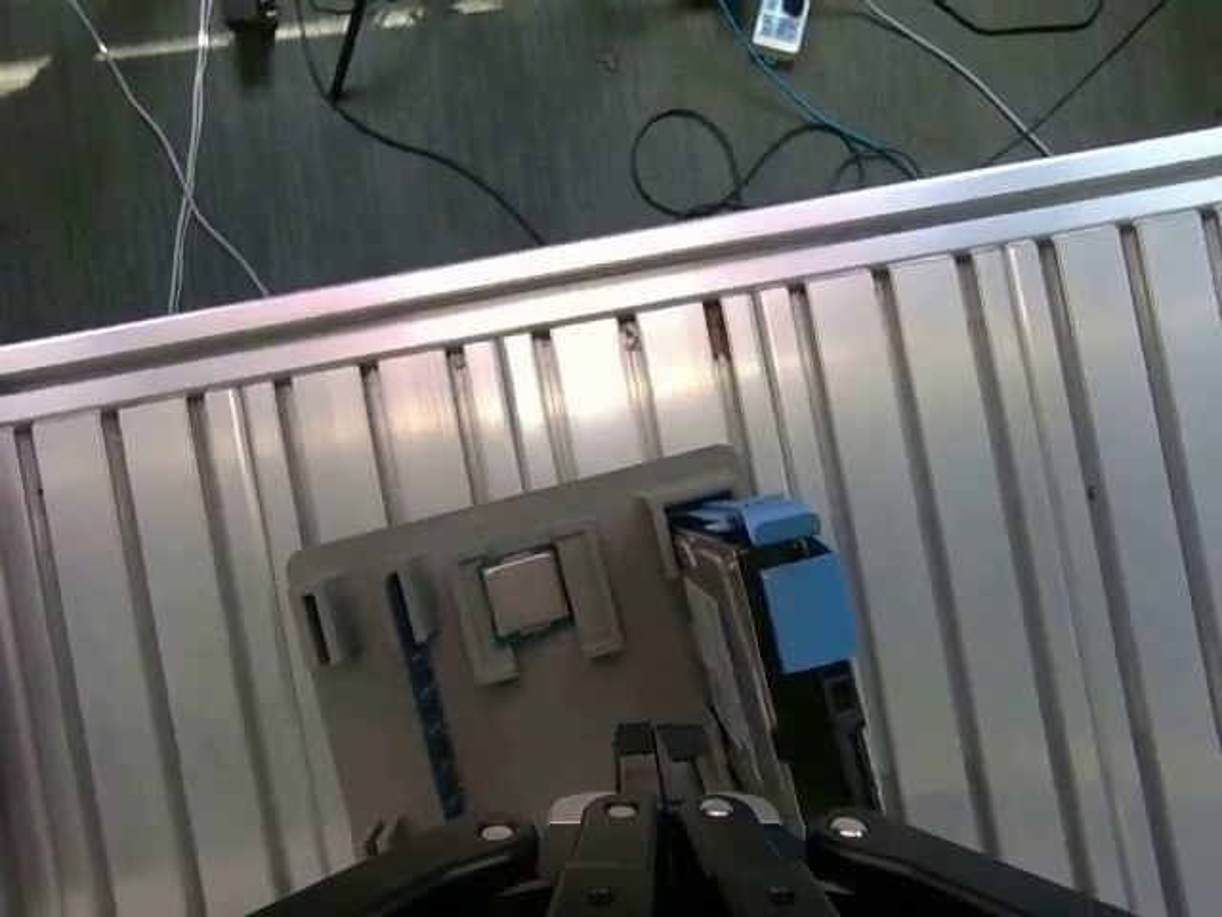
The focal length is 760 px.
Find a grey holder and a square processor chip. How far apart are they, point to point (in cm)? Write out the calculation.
Grey holder: pixel (543, 736), depth ≈ 33.3 cm
Square processor chip: pixel (522, 595), depth ≈ 32.5 cm
Difference across the image ≈ 6.4 cm
Depth difference = 33.3 − 32.5 = 0.8 cm
Straight-line distance = √(difference across the image² + depth difference²) = √(6.4² + 0.8²) = 6.4 cm
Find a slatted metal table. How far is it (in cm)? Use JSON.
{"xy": [993, 478], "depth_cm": 35.0}
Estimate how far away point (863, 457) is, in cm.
34.9
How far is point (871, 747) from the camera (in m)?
0.345
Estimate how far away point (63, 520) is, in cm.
34.1
